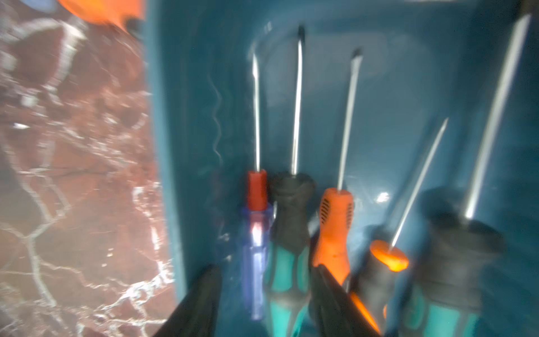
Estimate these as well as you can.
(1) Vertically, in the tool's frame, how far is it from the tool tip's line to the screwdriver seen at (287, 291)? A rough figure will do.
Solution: 16 mm down
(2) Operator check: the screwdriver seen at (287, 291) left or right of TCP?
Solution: right
